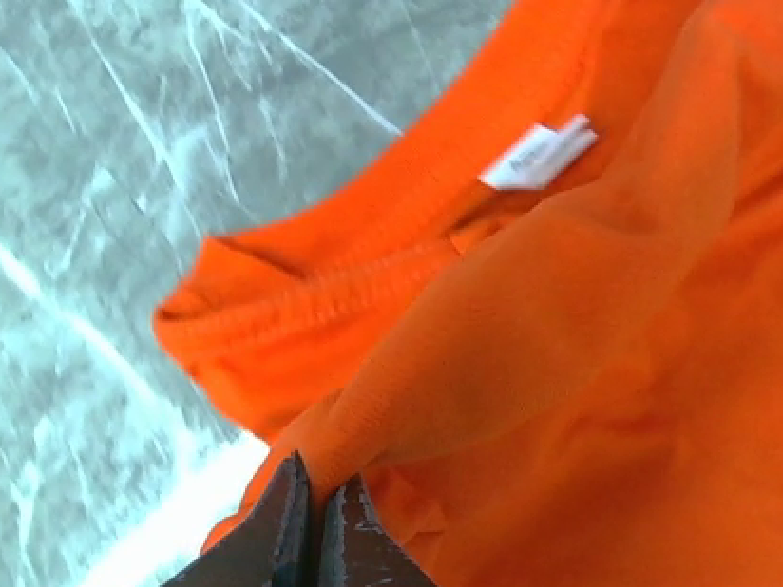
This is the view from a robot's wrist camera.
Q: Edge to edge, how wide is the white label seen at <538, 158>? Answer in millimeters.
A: 14
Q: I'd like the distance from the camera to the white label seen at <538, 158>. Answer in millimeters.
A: 203
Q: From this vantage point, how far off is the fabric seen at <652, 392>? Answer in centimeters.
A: 19.5
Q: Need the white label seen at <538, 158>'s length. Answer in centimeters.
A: 2.8
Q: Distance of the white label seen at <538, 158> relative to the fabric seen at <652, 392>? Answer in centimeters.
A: 7.0
